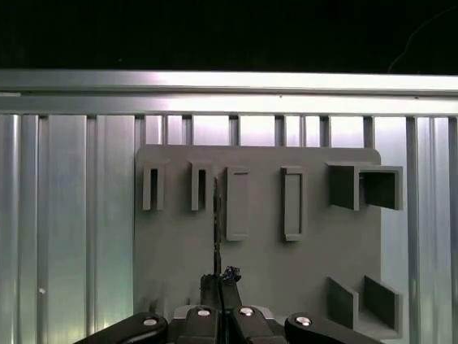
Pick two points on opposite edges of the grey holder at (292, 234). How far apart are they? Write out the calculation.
True span ≈ 20.7 cm
Opposite edges: (134, 239), (380, 243)
Span in pixels = sqrt((380 - 134)^2 + (243 - 239)^2) = 246 px
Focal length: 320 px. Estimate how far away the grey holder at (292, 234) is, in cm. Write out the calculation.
Depth = focal length * true span / span in pixels = 320 * 20.7 / 246 = 26.9 cm
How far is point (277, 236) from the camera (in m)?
0.266
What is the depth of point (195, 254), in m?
0.262
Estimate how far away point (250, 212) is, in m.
0.265
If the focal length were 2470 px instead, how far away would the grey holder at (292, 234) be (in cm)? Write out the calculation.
Depth = focal length * true span / span in pixels = 2470 * 20.7 / 246 = 207.8 cm
